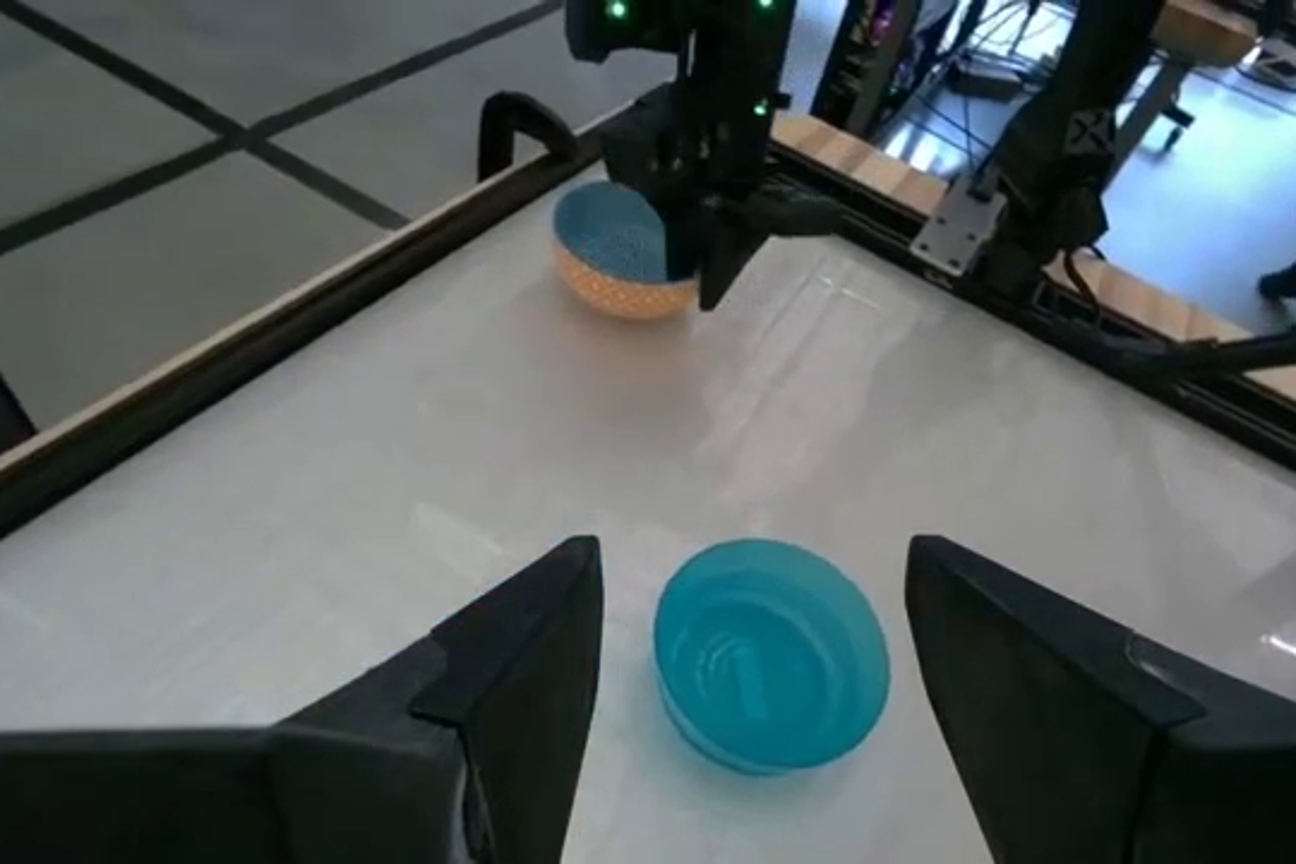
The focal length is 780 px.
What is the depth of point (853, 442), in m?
0.554
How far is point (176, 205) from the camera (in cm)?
179.5
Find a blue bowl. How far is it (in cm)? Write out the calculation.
Location: (769, 639)
Edges: (749, 540), (792, 769)
Span in the image = √((792 − 749)² + (769 − 540)²) = 233 px
Actual span ≈ 11.7 cm
Depth = focal length × actual span ÷ span in the image = 780 × 11.7 ÷ 233 = 39.2 cm
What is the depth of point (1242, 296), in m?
2.652
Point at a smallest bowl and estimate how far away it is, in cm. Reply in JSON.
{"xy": [610, 231], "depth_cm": 56.4}
